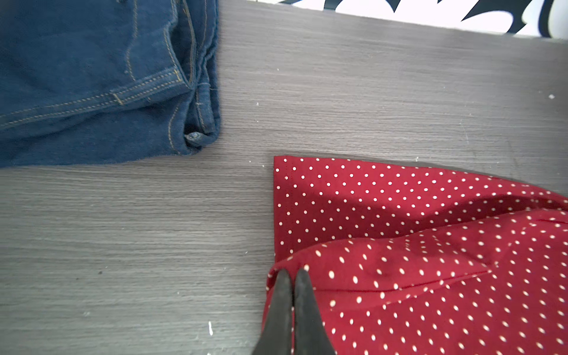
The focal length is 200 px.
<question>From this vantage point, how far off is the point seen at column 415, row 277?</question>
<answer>Roughly 17.0 centimetres</answer>
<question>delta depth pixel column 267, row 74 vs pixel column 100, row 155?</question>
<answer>Roughly 6.9 centimetres</answer>
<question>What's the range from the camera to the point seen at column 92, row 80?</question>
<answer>Roughly 16.5 centimetres</answer>
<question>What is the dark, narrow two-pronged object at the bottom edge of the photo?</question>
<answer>The gripper's jaws</answer>
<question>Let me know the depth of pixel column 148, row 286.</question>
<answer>Roughly 17.5 centimetres</answer>
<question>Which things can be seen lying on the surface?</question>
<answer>Folded denim, spotted fabric, patterned black-and-white item</answer>
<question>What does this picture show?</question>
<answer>A gripper is over a red cloth with white polka dots on a grey wood-grain surface, with folded blue denim at the upper left and a black-and-white patterned item along the top edge.</answer>
